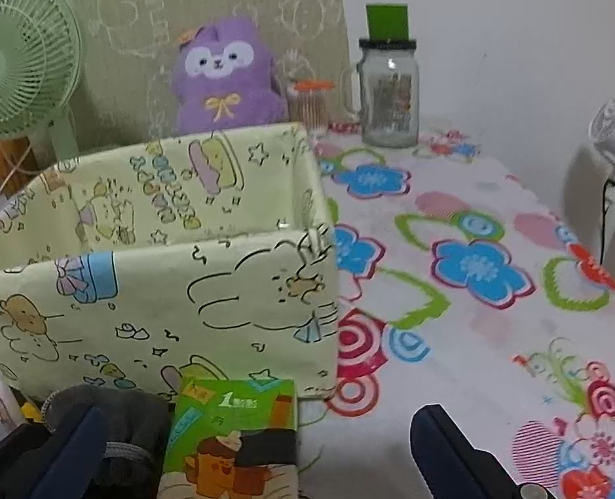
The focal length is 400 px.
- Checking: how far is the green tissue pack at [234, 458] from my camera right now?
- 14 centimeters
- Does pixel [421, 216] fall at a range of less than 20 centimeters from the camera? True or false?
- False
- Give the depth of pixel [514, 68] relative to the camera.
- 57 centimeters
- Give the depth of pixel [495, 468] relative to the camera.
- 8 centimeters
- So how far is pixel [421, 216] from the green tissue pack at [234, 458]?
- 27 centimeters
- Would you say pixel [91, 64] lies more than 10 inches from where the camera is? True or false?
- True
